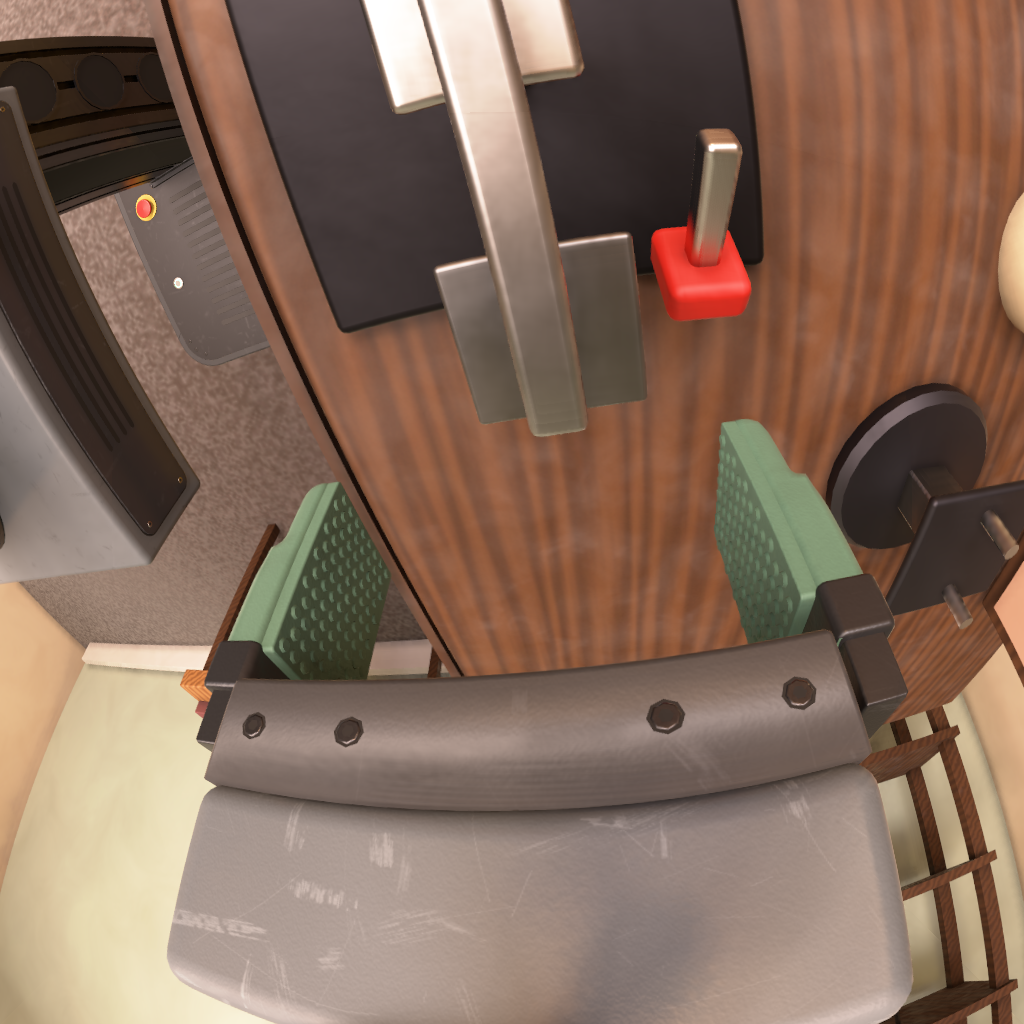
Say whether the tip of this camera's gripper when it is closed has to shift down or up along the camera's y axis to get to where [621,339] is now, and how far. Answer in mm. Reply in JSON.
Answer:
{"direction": "up", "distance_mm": 54}

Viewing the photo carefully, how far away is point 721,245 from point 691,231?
12 millimetres

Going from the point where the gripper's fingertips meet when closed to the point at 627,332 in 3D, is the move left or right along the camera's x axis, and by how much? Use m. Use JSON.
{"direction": "right", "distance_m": 0.030}

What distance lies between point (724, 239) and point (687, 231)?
0.044 ft

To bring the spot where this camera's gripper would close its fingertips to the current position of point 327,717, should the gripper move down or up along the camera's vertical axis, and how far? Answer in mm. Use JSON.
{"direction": "down", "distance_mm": 31}

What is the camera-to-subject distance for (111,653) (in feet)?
6.806

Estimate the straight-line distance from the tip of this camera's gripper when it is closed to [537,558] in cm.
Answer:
24.5

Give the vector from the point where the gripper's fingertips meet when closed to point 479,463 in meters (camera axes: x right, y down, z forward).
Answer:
(-0.026, -0.029, 0.184)

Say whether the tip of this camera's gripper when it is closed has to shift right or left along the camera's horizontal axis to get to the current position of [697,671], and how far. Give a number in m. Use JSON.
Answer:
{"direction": "right", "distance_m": 0.018}

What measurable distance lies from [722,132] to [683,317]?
73 millimetres

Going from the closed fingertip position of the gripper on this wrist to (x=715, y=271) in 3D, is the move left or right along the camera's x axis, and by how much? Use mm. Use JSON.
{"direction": "right", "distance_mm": 66}

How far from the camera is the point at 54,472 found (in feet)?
0.673

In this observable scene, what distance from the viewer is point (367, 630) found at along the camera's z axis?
0.424ft

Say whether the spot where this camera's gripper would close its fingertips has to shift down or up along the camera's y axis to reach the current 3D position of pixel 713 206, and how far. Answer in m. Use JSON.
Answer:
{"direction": "up", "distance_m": 0.093}

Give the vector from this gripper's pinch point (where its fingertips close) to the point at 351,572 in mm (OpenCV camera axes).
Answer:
(-47, 17, -5)

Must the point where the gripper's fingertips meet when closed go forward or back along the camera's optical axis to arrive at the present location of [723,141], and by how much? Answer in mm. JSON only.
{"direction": "back", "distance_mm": 25}

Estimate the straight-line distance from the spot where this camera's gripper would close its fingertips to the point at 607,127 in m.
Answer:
0.170

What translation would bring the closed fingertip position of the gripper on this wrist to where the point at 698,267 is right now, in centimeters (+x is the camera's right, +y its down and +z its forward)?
(6.0, -8.6, 2.7)

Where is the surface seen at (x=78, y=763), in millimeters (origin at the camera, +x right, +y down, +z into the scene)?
(-2126, 1233, 1636)

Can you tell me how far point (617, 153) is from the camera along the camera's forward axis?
0.178m
